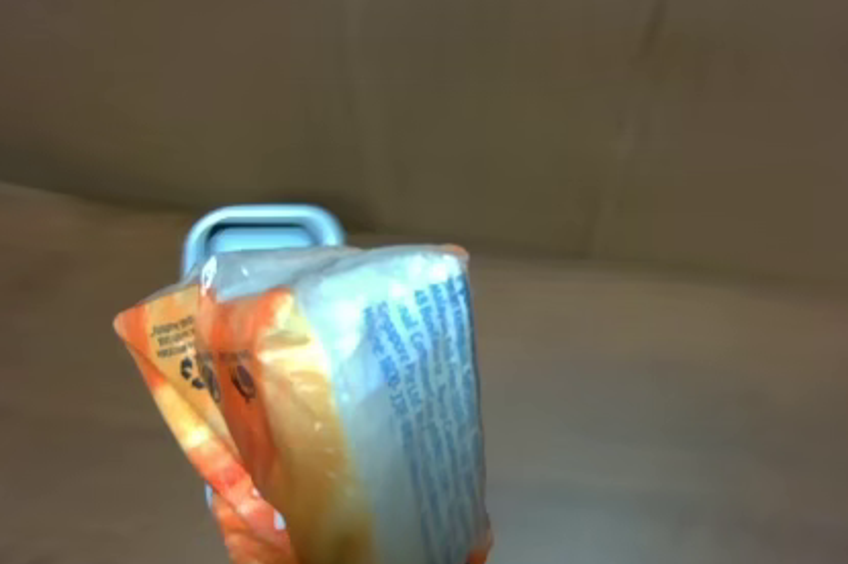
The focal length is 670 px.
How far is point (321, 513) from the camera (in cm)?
6.7
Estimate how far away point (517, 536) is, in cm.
38.8
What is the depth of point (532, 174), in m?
0.395
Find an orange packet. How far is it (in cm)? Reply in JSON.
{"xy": [340, 417], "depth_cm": 6.4}
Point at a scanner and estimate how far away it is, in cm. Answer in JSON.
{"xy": [262, 231], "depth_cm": 37.7}
